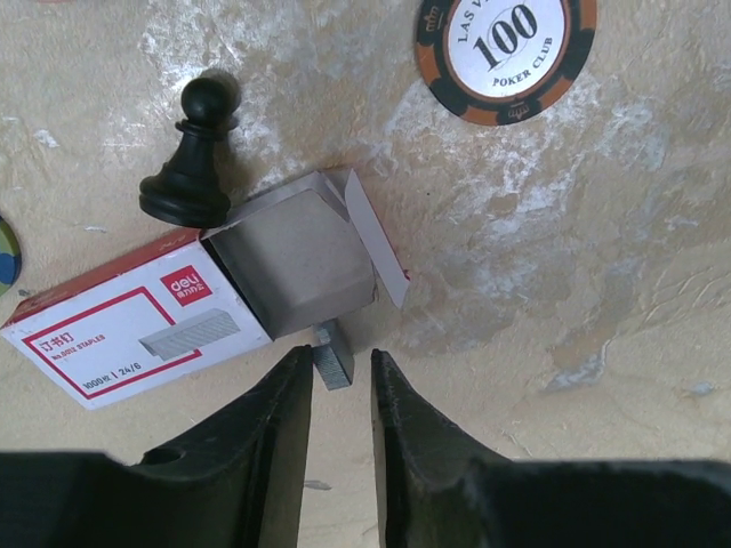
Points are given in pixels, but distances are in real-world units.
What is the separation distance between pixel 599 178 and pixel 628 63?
2.9 centimetres

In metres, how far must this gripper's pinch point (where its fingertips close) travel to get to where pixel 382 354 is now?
0.02

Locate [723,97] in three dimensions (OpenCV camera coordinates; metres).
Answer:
(0.088, -0.043, 0.119)

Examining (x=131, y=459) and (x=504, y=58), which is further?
(x=131, y=459)

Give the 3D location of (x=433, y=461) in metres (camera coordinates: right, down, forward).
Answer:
(0.010, 0.027, 0.069)

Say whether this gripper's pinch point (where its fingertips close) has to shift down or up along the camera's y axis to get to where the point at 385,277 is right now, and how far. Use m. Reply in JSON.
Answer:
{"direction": "up", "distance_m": 0.024}

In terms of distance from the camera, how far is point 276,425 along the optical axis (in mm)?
87

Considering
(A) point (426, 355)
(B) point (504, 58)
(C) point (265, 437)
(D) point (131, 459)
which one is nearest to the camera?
(C) point (265, 437)

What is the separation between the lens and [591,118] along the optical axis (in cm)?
12.2

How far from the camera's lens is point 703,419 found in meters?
0.18

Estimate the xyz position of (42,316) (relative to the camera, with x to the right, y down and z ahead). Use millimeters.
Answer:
(-87, 12, 132)

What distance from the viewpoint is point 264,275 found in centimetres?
13.9

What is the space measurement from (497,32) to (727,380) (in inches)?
5.88

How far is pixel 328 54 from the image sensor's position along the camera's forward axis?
0.11 m

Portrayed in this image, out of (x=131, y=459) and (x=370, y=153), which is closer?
(x=370, y=153)

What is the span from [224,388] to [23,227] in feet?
0.25

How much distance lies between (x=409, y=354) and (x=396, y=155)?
67 millimetres

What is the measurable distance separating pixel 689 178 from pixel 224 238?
12.6 centimetres

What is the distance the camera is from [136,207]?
13.2 cm

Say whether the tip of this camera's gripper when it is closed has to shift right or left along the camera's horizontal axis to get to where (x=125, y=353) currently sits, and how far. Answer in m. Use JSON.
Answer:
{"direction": "left", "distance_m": 0.061}

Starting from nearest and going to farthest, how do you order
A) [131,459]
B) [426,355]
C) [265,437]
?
[265,437] → [426,355] → [131,459]

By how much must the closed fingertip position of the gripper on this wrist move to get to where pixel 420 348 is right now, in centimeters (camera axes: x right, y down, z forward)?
(2.5, -0.1, 1.3)

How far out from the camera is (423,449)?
7.6cm

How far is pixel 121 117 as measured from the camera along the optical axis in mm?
119

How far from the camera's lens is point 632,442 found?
7.44 inches

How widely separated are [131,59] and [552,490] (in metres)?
0.12

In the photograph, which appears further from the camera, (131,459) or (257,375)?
(131,459)
